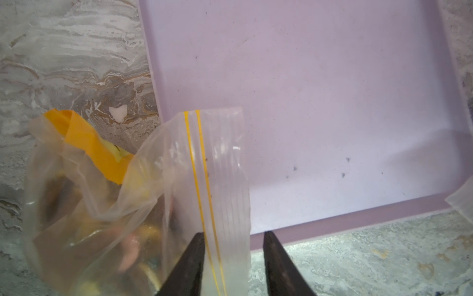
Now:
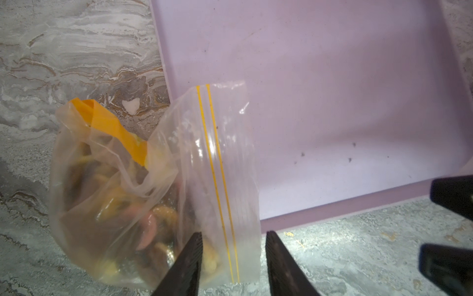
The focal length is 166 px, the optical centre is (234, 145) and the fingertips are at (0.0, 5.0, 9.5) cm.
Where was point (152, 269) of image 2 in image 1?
[135, 290]
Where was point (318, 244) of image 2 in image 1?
[309, 260]
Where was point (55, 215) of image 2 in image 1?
[28, 236]
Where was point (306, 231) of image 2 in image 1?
[297, 246]
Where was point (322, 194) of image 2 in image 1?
[314, 209]
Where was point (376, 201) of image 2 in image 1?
[369, 218]
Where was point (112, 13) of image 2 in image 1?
[99, 13]
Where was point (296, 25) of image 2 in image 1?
[291, 32]
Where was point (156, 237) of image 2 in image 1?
[139, 257]
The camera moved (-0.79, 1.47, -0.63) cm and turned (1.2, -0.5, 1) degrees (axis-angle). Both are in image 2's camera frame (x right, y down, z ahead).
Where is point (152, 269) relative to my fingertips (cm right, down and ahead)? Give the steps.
Match in image 1: (135, 290)
Lens distortion: small
Without the rotation = (135, 290) rotated by (-1.2, 0.5, -1) degrees = (138, 297)
Shift in y = 297 - 269 = 28 px
Pixels from centre = 297 - 145 = 152 px
Depth = (focal length * move down - pixels from centre * move ahead) / shift = (166 * 1.47 - 152 * (-0.63)) / 28 = (244.02 - (-95.76)) / 28 = 339.78 / 28 = 12.1 cm
Right of the camera ≈ -6.0 cm
Down from the camera ≈ 8.5 cm
From the fingertips = (right, down, depth) - fingertips = (-6.0, 8.5, 12.1) - (0.0, 5.0, 9.5) = (-6.0, 3.5, 2.6) cm
Between the fingers? no
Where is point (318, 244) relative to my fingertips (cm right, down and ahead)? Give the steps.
Match in image 1: (309, 260)
Lens distortion: small
Without the rotation = (309, 260) rotated by (-1.2, 0.5, -1) degrees = (314, 264)
Shift in y = 264 - 244 = 20 px
Pixels from centre = 264 - 145 = 119 px
Depth = (focal length * move down - pixels from centre * move ahead) / shift = (166 * 1.47 - 119 * (-0.63)) / 20 = (244.02 - (-74.97)) / 20 = 318.99 / 20 = 15.9 cm
Right of the camera ≈ 8.1 cm
Down from the camera ≈ 8.9 cm
From the fingertips = (right, down, depth) - fingertips = (8.1, 8.9, 15.9) - (0.0, 5.0, 9.5) = (8.1, 3.9, 6.4) cm
Between the fingers? no
